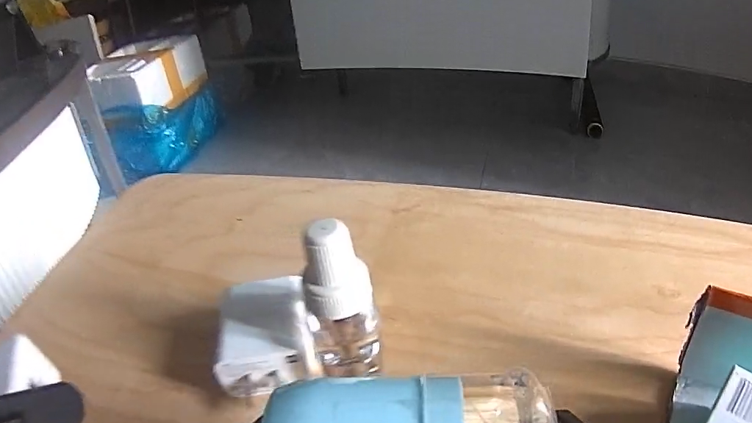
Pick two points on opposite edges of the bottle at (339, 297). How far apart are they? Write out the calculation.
Physical size ≈ 2.7 cm
Opposite edges: (305, 303), (373, 293)
Size in the image = √((373 - 305)² + (303 - 293)²) = 69 px
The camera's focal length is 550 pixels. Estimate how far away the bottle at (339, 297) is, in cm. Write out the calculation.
Depth = focal length · physical size / size in the image = 550 · 2.7 / 69 = 21.5 cm
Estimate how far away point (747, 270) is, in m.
0.277
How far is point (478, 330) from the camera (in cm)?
25.9
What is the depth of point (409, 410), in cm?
10.9
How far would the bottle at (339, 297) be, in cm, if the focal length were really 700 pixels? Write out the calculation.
Depth = focal length · physical size / size in the image = 700 · 2.7 / 69 = 27.4 cm
